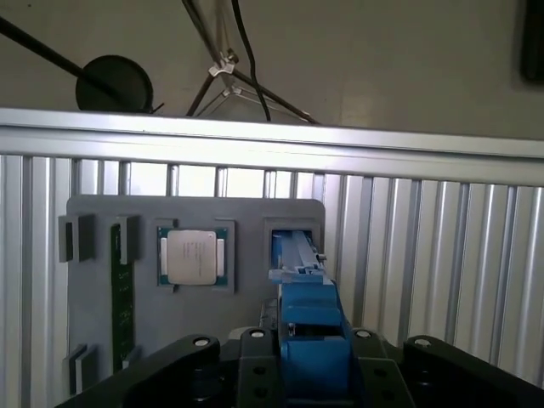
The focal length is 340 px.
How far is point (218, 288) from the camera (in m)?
0.263
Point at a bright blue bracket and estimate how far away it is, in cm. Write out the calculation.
Location: (314, 327)
Endpoints: (279, 318), (342, 309)
Apparent span = √((342 − 279)² + (318 − 309)²) = 64 px
Physical span ≈ 2.2 cm
Distance from the camera = focal length × physical span ÷ apparent span = 340 × 2.2 ÷ 64 = 11.7 cm
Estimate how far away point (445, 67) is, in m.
1.072
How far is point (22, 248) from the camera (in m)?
0.271
